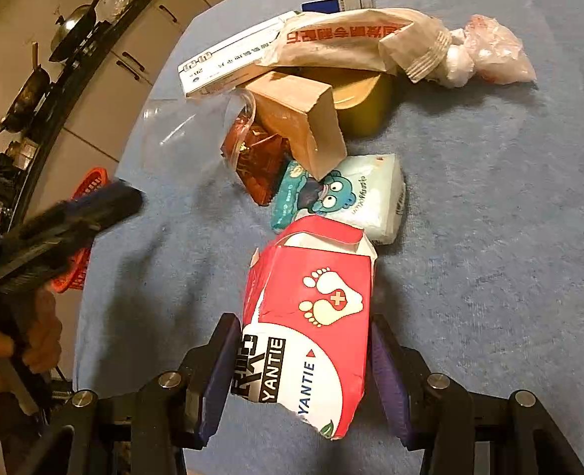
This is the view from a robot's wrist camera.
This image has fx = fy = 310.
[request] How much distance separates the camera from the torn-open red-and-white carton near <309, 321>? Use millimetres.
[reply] 106 mm
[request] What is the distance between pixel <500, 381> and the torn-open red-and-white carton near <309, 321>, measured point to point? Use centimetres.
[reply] 10.5 cm
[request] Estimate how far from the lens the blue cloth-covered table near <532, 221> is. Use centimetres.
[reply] 13.1 cm
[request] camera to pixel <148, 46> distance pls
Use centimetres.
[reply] 104.5 cm
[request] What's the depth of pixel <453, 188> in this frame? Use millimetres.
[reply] 162 mm
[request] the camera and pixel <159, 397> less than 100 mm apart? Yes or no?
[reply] yes
